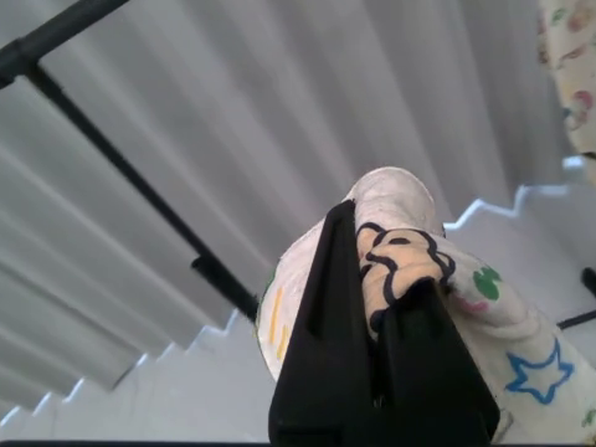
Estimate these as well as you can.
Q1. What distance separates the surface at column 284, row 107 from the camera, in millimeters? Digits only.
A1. 1153

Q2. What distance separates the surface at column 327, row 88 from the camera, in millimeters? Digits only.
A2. 1125

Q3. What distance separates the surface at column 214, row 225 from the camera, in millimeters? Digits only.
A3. 1381

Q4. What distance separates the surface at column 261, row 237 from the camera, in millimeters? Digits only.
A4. 1420

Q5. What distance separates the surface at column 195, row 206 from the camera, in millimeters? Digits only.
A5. 1332

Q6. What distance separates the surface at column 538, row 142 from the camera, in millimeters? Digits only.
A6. 1227

